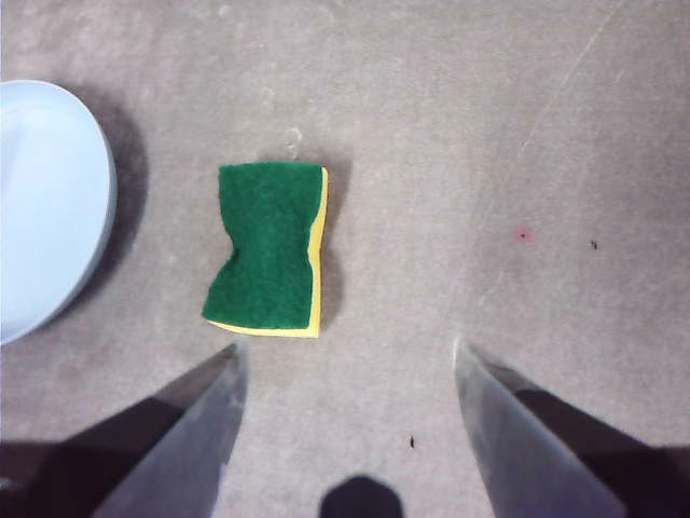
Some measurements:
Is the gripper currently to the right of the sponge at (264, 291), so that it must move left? Yes
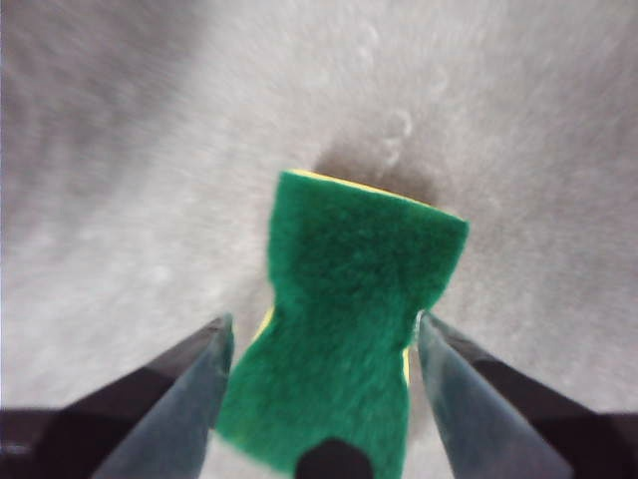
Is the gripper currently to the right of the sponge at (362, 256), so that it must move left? No
